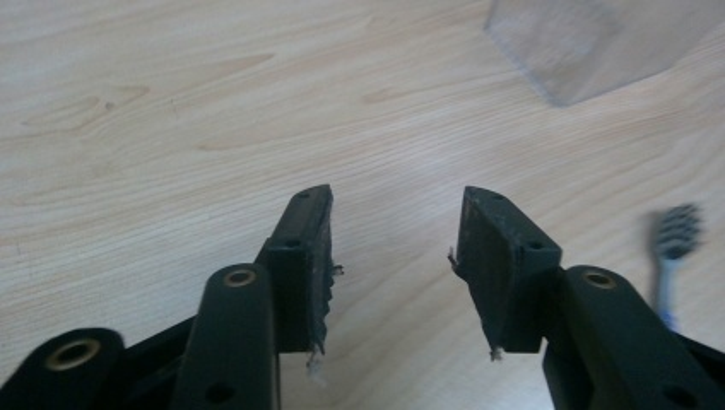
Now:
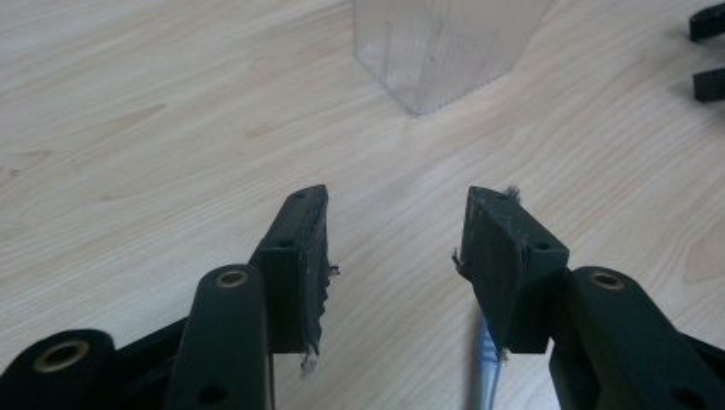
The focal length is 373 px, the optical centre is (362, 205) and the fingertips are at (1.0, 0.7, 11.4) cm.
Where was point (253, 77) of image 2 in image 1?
[371, 38]
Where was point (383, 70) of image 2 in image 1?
[521, 51]
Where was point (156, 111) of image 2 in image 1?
[263, 61]
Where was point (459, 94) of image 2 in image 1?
[609, 88]
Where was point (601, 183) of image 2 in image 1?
out of view
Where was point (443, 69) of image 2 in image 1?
[598, 60]
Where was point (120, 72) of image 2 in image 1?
[227, 15]
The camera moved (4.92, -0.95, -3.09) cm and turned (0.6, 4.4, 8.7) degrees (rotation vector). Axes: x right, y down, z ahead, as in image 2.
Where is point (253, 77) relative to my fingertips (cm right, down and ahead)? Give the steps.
Same point in image 1: (371, 38)
Lens distortion: small
Corrected for the turn = (371, 38) rotated by (-0.6, -4.4, -8.7) degrees = (317, 45)
Shift in x = 317 - 253 = 64 px
Pixels from centre = 317 - 362 = -45 px
Depth = (focal length × move right - pixels from centre × move ahead) / shift = (373 × 4.92 - (-45) × (-3.09)) / 64 = (1835.16 - 139.05) / 64 = 1696.11 / 64 = 26.5 cm
Right of the camera = (x - centre x) × depth / focal length = (253 - 362) × 26.5 / 373 = -7.7 cm
Down from the camera = (y - centre y) × depth / focal length = (77 - 205) × 26.5 / 373 = -9.1 cm
Offset = (right, down, depth) - fingertips = (-7.7, -9.1, 26.5) - (1.0, 0.7, 11.4) = (-8.7, -9.8, 15.1) cm
Between the fingers? no
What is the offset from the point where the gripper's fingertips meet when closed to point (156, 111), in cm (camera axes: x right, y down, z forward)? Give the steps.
Same point in image 1: (263, 61)
Lens distortion: small
Corrected for the turn = (263, 61) rotated by (-0.6, -4.4, -8.7) degrees = (211, 81)
Shift in x = 211 - 156 = 55 px
Pixels from centre = 211 - 362 = -151 px
Depth = (focal length × move right - pixels from centre × move ahead) / shift = (373 × 4.92 - (-151) × (-3.09)) / 55 = (1835.16 - 466.59) / 55 = 1368.57 / 55 = 24.9 cm
Right of the camera ≈ -13.9 cm
Down from the camera ≈ -6.3 cm
Offset = (right, down, depth) - fingertips = (-13.9, -6.3, 24.9) - (1.0, 0.7, 11.4) = (-14.9, -7.0, 13.5) cm
Between the fingers? no
